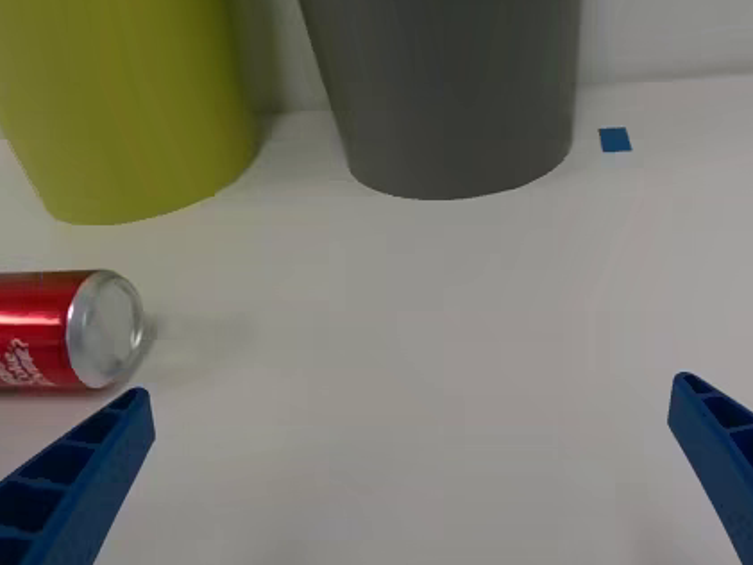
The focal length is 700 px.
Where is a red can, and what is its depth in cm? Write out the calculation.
Location: (29, 329)
Edges: (65, 272), (65, 388)
Span in the image = 388 - 272 = 116 px
Physical span ≈ 5.1 cm
Distance = focal length * physical span / span in the image = 700 * 5.1 / 116 = 30.8 cm
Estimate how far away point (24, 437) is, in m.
0.299
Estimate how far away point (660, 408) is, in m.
0.269
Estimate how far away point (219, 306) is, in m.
0.365
